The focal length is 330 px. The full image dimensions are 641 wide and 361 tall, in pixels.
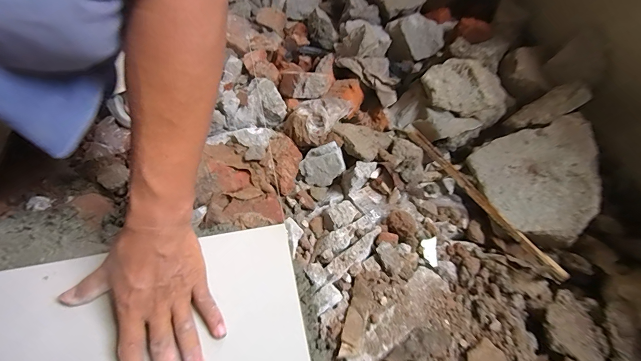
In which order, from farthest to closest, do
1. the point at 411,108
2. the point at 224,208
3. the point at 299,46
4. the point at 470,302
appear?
the point at 299,46 → the point at 411,108 → the point at 224,208 → the point at 470,302

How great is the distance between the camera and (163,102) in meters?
0.254

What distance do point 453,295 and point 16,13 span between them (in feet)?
1.517

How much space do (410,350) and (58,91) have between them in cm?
40.9

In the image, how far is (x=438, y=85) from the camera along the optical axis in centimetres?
49.7

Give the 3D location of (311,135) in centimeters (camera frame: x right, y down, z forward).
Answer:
(-1.3, -6.5, 47.6)

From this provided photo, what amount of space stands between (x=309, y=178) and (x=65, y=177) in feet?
1.076

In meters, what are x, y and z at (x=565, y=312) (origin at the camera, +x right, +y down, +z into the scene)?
(0.285, 0.153, 0.381)

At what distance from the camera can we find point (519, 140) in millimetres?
473

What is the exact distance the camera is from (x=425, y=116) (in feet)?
1.689

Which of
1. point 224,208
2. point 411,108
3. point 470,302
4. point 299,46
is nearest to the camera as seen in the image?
point 470,302

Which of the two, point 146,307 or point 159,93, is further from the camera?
point 146,307

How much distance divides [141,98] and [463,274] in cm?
39.7

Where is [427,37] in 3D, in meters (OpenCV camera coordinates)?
(0.192, -0.258, 0.590)

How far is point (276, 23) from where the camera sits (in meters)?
0.642

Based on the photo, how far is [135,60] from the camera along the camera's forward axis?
24.2 centimetres

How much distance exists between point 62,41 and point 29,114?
0.213ft

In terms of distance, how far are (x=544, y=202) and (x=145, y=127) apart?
46.3 centimetres

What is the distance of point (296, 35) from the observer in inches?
24.60

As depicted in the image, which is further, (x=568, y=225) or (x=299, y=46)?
(x=299, y=46)

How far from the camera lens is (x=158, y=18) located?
8.93 inches

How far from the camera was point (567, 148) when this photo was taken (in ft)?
1.440

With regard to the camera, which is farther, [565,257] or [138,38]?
[565,257]
